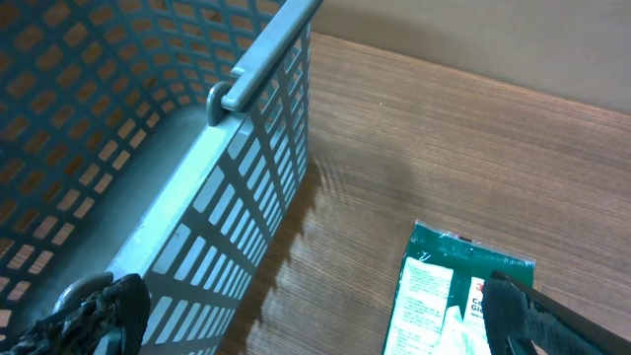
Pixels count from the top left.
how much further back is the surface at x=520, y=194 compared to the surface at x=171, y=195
269 millimetres
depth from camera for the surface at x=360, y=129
467 millimetres
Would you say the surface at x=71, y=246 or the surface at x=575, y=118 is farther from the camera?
The surface at x=575, y=118
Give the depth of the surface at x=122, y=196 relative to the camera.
416 millimetres
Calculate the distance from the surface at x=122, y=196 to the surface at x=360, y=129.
335 millimetres
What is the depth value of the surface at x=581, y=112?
448 millimetres
